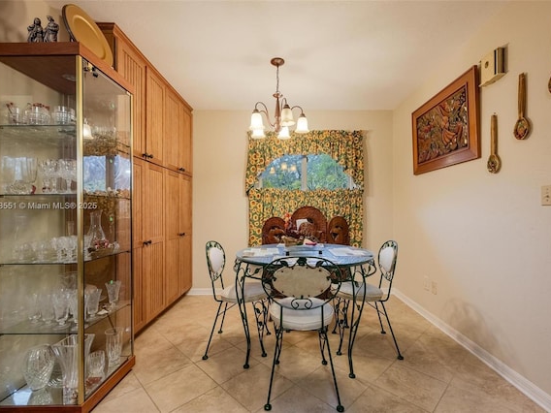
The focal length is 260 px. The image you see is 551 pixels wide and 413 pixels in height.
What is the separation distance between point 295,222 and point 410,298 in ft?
5.68

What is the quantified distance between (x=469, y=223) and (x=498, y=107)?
0.94 m

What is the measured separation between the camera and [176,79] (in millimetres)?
2921

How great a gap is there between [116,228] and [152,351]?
1108mm

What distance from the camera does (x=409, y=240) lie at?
10.7 ft

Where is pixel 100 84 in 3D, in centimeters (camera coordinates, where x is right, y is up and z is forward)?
(-114, 80, 174)

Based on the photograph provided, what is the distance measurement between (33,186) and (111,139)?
560 millimetres

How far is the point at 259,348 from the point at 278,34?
2627mm

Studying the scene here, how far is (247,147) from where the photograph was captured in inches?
149

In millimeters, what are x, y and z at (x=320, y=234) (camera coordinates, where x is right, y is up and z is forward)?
(574, -349, 3263)

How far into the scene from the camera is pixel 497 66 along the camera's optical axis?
182 cm

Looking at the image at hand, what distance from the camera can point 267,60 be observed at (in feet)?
8.18

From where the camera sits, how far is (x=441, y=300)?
2.56 m

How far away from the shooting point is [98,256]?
1770 mm

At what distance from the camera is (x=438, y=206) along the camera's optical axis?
266 cm

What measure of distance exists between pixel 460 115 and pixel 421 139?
2.28ft

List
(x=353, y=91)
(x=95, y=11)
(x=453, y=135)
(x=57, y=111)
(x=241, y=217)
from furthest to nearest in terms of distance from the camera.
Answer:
(x=241, y=217)
(x=353, y=91)
(x=453, y=135)
(x=95, y=11)
(x=57, y=111)

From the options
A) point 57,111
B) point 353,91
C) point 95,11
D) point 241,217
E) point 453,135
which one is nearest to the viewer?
point 57,111

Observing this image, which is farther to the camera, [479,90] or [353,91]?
[353,91]

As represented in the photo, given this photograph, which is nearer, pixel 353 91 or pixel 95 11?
pixel 95 11

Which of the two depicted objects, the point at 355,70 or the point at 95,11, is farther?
the point at 355,70

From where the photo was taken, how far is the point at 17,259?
1.59m

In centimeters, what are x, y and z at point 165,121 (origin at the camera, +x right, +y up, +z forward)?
(-123, 95, 297)
